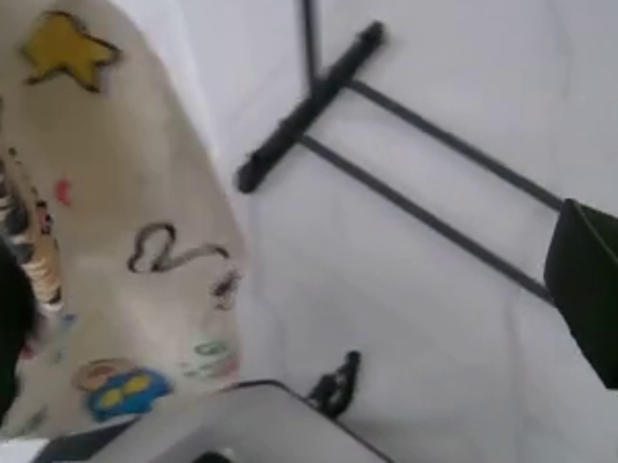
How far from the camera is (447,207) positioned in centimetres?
112.7

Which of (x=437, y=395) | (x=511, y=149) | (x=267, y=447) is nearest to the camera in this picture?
(x=267, y=447)

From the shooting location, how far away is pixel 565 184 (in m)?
1.14

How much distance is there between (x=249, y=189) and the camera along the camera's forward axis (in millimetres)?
1133

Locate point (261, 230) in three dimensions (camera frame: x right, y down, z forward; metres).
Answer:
(-0.083, -0.001, 1.117)

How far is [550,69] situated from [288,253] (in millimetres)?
578

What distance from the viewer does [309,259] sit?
3.594ft

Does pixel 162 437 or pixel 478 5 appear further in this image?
pixel 478 5

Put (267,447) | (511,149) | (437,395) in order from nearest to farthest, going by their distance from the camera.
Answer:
(267,447)
(437,395)
(511,149)

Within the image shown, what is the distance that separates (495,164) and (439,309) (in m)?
0.27

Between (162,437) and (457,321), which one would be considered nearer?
(162,437)

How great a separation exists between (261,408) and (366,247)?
0.42m

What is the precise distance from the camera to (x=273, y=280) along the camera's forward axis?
108.1 centimetres

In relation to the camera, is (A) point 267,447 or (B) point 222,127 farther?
(B) point 222,127

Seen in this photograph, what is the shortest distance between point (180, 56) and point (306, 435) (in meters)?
0.81

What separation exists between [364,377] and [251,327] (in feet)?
0.62

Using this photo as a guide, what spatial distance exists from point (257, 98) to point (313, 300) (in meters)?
0.40

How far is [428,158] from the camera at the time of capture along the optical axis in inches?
45.87

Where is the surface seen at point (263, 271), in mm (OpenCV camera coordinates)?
(-77, 66, 1088)

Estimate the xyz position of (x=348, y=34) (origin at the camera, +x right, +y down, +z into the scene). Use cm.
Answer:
(6.9, -37.0, 127.6)

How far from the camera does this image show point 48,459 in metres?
0.89

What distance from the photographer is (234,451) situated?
2.374 feet

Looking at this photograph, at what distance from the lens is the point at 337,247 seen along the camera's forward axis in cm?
110.4
